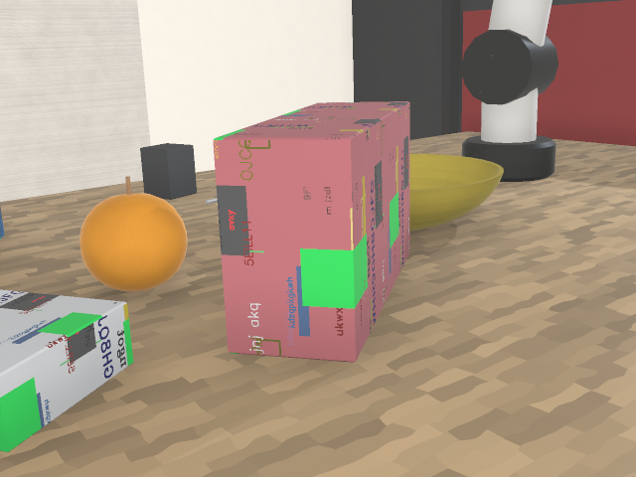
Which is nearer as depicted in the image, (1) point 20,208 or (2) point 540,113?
(1) point 20,208

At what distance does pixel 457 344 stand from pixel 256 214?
10.9cm

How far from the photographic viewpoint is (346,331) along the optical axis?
1.042ft

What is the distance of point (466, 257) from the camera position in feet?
1.534

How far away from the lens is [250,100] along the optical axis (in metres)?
3.996

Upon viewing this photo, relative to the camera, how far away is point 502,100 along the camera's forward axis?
0.690 m

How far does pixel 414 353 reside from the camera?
12.94 inches

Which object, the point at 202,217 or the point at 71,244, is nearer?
the point at 71,244

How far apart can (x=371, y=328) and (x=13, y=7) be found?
4.733 feet

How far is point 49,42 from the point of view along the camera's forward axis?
62.50 inches

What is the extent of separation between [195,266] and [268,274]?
6.28 inches

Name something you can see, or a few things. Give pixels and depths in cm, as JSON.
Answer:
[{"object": "block", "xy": [168, 170], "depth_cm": 67.0}]

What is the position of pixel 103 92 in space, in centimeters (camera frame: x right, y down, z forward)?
(-48.5, -32.9, 168.2)

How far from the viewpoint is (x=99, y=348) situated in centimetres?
30.4

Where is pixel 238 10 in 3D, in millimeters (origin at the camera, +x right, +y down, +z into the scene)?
(-415, -1183, 3854)

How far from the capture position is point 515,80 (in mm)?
679

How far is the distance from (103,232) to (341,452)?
205mm
